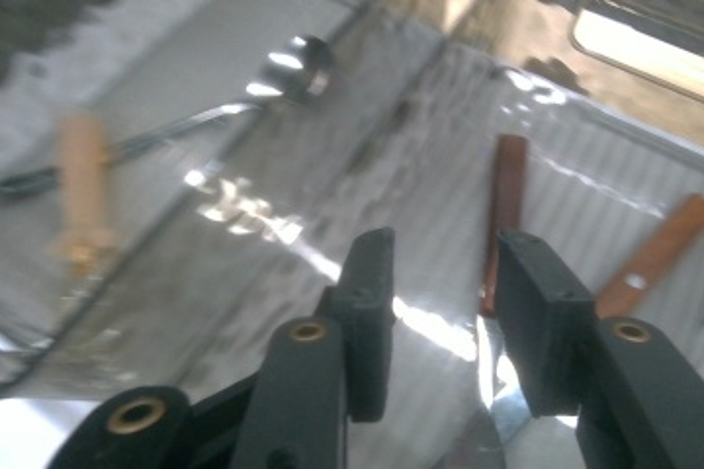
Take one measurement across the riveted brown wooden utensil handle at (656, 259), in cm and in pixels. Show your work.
Real size ~ 1.6 cm
Endpoints: (641, 245), (667, 269)
Size in the image = sqrt((667 - 641)**2 + (269 - 245)**2) = 35 px
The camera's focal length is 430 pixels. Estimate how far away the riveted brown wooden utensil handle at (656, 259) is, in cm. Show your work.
Depth = focal length * real size / size in the image = 430 * 1.6 / 35 = 19.7 cm
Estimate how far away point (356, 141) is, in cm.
22.2
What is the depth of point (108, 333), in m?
0.128
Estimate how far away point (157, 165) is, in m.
0.222
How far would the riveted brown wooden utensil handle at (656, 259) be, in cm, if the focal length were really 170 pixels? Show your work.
Depth = focal length * real size / size in the image = 170 * 1.6 / 35 = 7.8 cm
